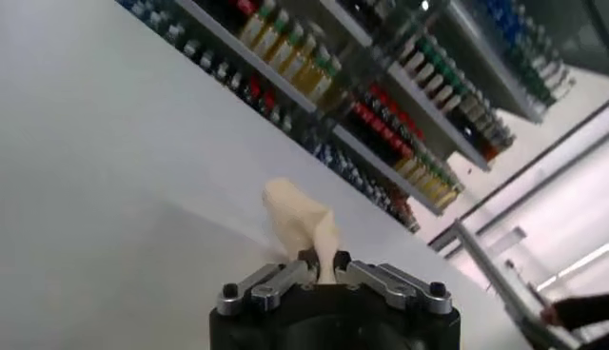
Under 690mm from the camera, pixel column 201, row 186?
Yes
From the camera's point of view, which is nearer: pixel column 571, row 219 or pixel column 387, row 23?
Pixel column 387, row 23
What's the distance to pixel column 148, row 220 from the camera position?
230mm
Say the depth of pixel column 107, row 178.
229mm
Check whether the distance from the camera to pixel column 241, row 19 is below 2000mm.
Yes
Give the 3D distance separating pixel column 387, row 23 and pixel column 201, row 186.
1276mm
